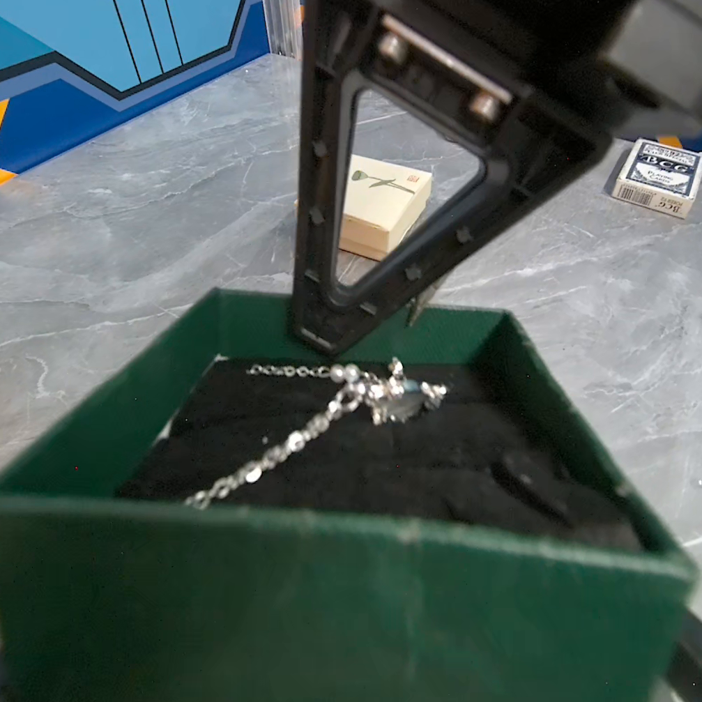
Question: How far must the fingertips go to be at the beige box at pixel x=387, y=194?
Answer: about 13 inches

